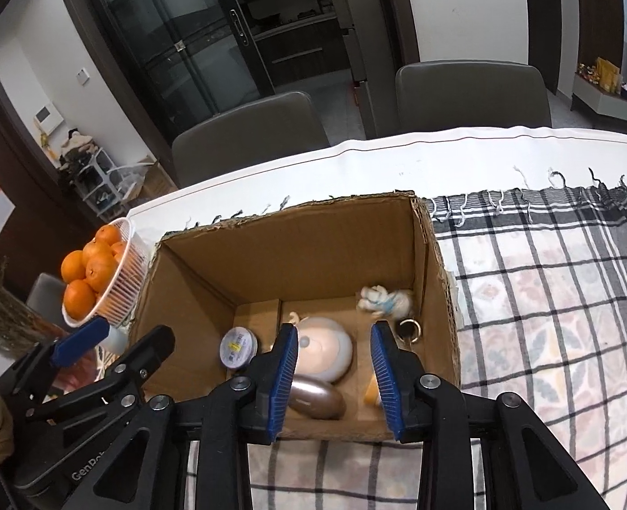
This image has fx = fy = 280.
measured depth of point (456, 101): 446 millimeters
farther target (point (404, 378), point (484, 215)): point (484, 215)
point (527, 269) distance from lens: 256 millimeters
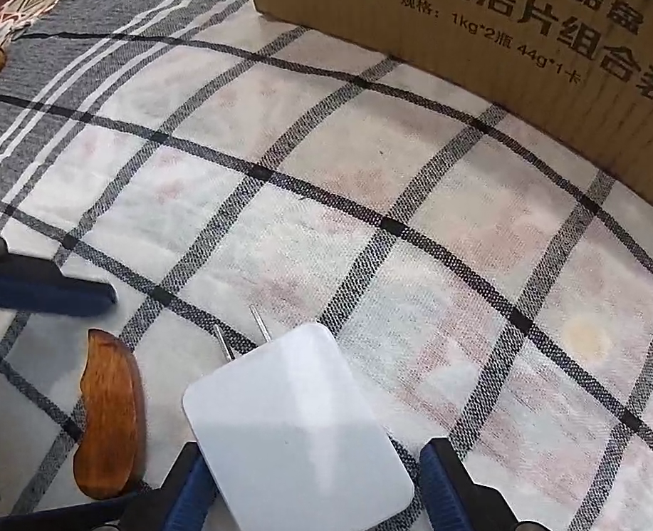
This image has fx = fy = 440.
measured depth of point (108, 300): 131 millimeters
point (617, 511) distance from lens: 102 millimeters
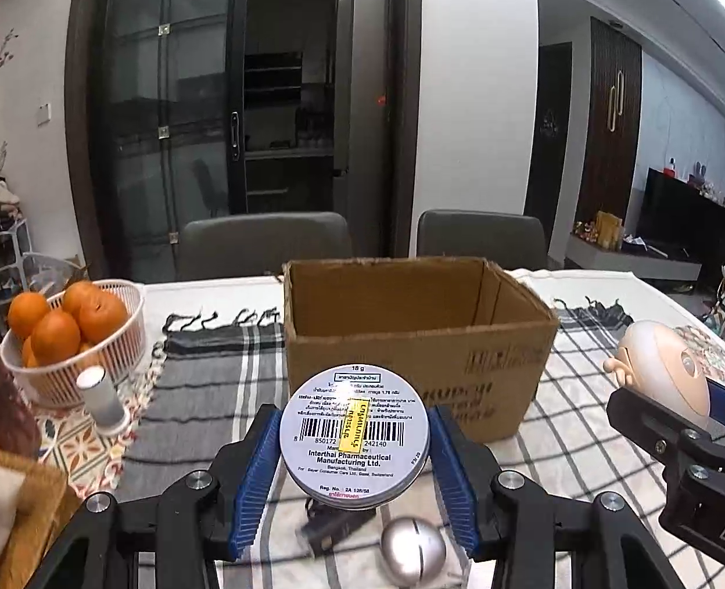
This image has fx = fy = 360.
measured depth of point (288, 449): 103 millimeters
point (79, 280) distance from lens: 1313 millimeters
